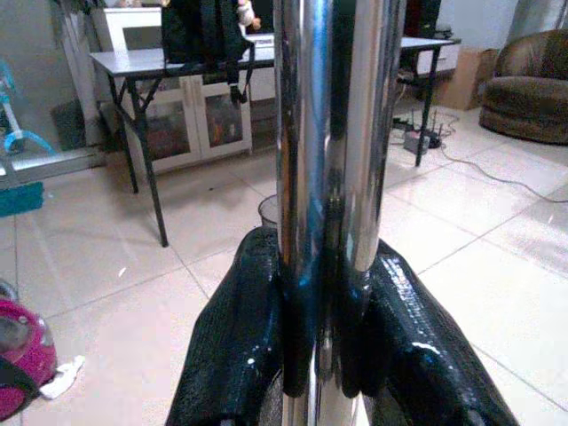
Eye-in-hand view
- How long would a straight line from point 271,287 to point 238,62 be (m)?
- Roughly 1.272 m.
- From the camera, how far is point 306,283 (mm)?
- Roughly 63 mm.
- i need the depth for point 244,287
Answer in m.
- Roughly 0.066 m.
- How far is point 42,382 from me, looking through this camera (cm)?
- Roughly 94.1 cm.
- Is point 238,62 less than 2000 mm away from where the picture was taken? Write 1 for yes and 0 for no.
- 1
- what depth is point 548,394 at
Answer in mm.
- Roughly 857 mm.
